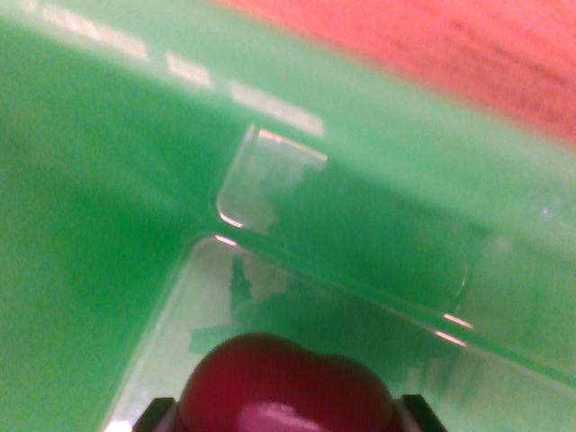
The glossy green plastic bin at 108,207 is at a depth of 13.8 centimetres.
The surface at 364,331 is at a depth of 18.8 centimetres.
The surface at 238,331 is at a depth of 19.1 centimetres.
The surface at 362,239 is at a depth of 18.9 centimetres.
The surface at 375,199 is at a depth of 19.0 centimetres.
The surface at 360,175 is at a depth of 19.0 centimetres.
